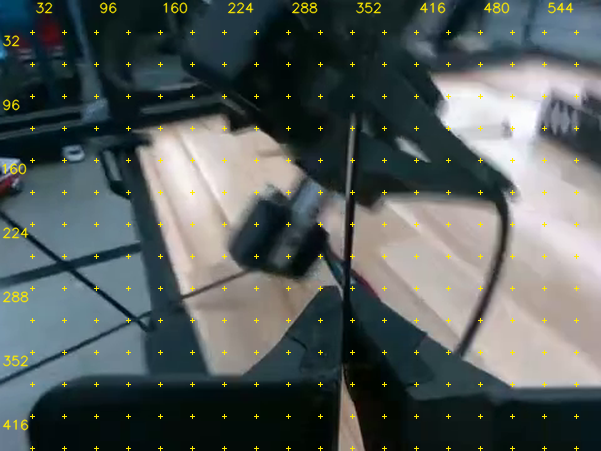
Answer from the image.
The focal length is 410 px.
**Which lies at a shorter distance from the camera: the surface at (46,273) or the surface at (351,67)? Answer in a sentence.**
Of the surface at (46,273) and the surface at (351,67), nearest the camera position is the surface at (351,67).

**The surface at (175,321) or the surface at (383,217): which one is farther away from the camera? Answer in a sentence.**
Of the surface at (175,321) and the surface at (383,217), the one sitting further away is the surface at (383,217).

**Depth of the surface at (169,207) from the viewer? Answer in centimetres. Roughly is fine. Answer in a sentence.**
Along the camera's viewing axis, the surface at (169,207) is 37 centimeters out.

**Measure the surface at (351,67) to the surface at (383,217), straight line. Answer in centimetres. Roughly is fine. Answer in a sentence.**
A straight line from the surface at (351,67) to the surface at (383,217) would be 17 centimeters long.

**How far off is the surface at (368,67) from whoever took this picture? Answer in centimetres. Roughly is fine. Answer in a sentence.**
Looking through the camera, the surface at (368,67) is about 18 centimeters away.

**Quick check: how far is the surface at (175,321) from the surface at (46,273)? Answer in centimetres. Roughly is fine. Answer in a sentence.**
The 3D distance between the surface at (175,321) and the surface at (46,273) comes to 146 centimeters.

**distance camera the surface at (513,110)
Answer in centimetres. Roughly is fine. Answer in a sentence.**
The surface at (513,110) sits 54 centimeters from the camera.

